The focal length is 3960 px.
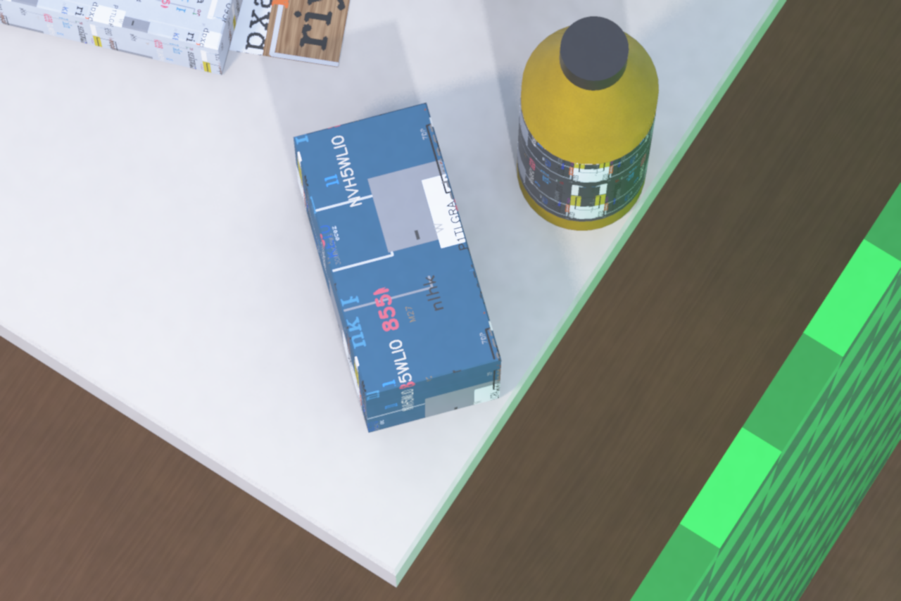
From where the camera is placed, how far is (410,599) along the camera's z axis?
2741 mm

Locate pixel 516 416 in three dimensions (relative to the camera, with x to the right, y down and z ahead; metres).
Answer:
(0.046, 0.081, 2.778)

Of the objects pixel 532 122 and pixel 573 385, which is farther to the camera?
pixel 573 385

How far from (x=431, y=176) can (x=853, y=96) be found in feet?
3.531

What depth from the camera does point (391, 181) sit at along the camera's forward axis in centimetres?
181.5

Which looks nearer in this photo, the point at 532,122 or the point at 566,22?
the point at 532,122

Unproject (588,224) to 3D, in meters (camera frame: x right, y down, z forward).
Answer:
(0.065, -0.036, 1.870)

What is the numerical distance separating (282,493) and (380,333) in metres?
0.101

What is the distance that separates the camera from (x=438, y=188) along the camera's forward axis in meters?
1.814

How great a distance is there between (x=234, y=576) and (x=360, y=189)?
969 mm

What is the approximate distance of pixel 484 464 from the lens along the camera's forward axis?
2.768 meters

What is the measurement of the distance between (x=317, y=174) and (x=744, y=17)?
0.780 ft

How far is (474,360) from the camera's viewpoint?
179.1 cm

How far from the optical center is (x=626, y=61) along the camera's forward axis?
172.6cm

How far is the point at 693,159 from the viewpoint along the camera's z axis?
9.292ft

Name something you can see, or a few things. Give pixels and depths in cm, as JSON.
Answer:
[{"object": "box", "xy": [398, 267], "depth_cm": 180.3}]

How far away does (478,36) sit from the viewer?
190.8 cm

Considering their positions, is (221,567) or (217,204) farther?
(221,567)
